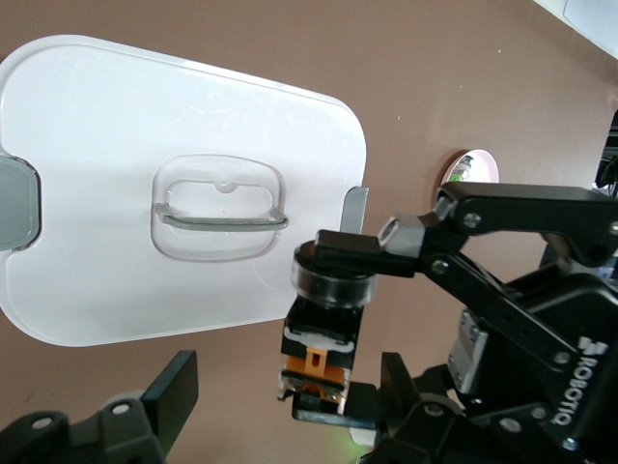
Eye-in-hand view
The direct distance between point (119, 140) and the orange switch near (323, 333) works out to 23.2 cm.
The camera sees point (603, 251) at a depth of 13.4 cm.
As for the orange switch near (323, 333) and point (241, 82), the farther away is point (241, 82).
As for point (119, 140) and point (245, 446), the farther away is point (245, 446).
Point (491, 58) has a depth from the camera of 73.9 cm.
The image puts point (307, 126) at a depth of 37.5 cm.
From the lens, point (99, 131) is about 27.3 cm away.
